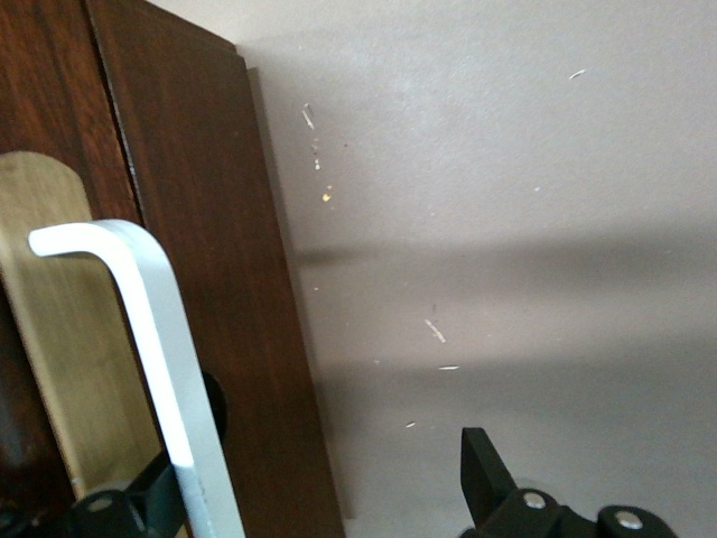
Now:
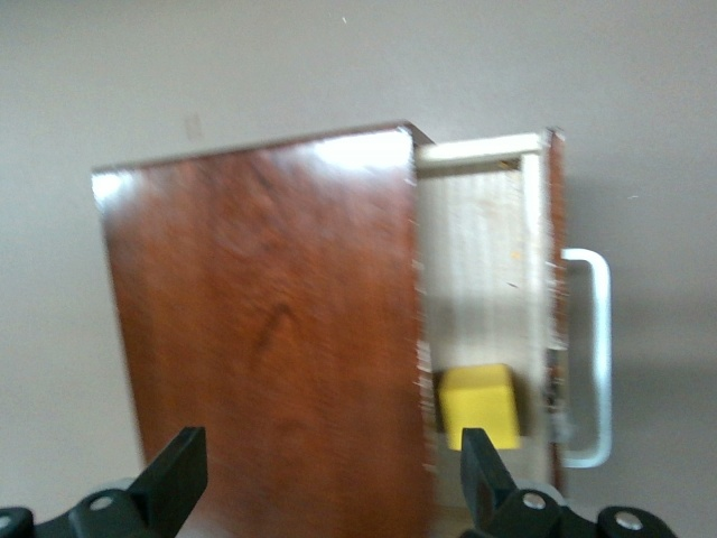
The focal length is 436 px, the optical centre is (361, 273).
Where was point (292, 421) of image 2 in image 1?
out of view
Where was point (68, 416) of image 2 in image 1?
out of view
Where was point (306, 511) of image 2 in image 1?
out of view
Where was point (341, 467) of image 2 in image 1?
out of view
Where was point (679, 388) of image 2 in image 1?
[691, 443]
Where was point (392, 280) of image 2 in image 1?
out of view
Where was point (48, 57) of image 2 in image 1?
out of view
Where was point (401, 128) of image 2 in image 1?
out of view
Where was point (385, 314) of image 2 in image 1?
out of view
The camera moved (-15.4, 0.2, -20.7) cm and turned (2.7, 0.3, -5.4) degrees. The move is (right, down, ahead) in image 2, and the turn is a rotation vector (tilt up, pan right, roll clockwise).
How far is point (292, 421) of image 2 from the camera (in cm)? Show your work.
Match in image 1: out of view, so can't triangulate
Estimated depth ≈ 32.5 cm
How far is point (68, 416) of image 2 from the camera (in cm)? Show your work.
Match in image 1: out of view, so can't triangulate
Estimated depth ≈ 69.8 cm
